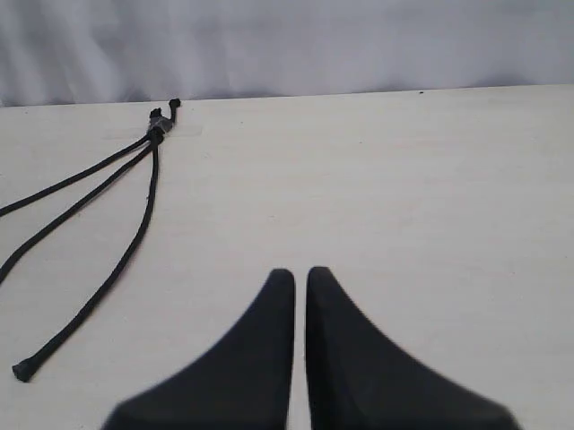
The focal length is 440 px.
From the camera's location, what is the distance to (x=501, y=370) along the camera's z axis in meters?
0.294

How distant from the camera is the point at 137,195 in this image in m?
0.487

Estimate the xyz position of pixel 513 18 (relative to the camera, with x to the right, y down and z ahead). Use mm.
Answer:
(309, -242, 606)

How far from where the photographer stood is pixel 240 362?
70mm

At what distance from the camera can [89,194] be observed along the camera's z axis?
48.8 cm

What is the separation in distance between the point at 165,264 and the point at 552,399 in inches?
12.01

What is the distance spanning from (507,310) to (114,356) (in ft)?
0.952

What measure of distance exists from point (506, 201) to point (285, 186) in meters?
0.223

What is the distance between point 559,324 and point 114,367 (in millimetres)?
318

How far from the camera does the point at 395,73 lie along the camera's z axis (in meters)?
0.661

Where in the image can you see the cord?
[157,133]

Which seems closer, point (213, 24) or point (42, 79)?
point (213, 24)

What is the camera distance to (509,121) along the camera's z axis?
575 mm

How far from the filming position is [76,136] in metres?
0.616

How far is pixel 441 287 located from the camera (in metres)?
0.354

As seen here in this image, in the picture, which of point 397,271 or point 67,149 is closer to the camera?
point 397,271

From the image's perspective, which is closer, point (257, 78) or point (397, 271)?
point (397, 271)

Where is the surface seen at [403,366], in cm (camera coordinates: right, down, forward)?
(1.8, 2.7, 7.0)
